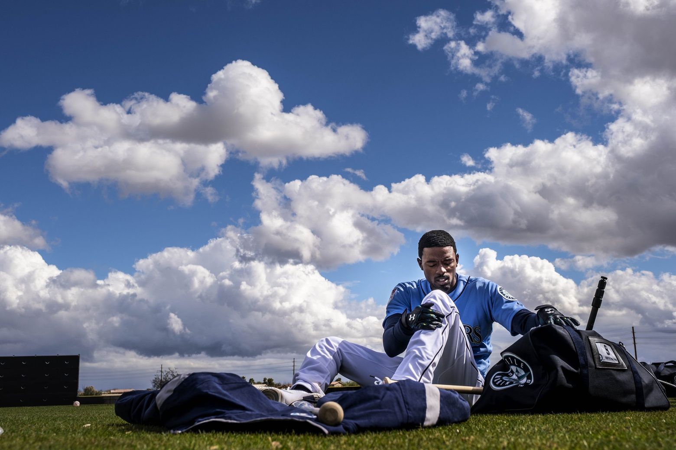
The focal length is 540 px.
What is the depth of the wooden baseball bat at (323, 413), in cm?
240.4
